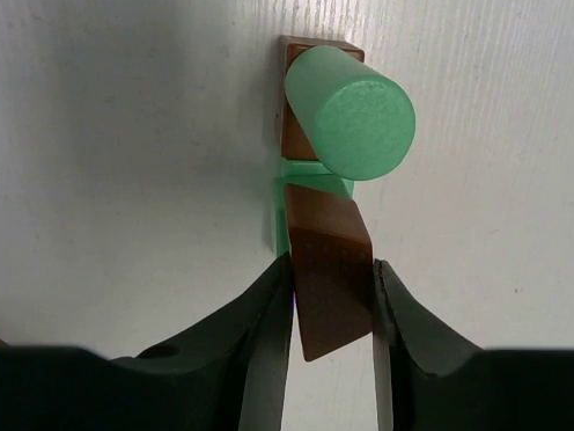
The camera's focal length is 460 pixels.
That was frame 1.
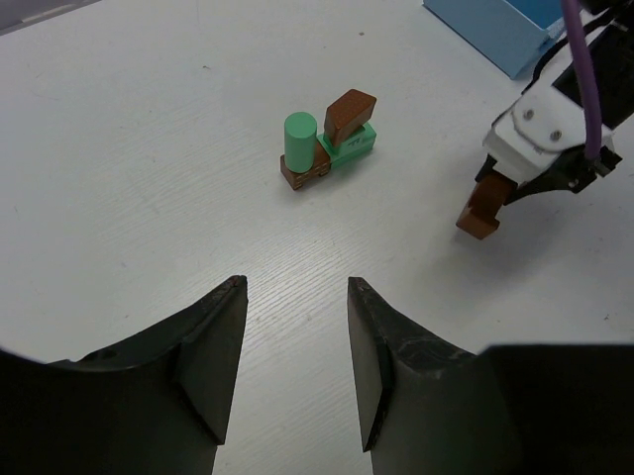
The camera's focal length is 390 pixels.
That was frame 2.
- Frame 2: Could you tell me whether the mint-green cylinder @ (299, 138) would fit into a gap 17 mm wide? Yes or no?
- No.
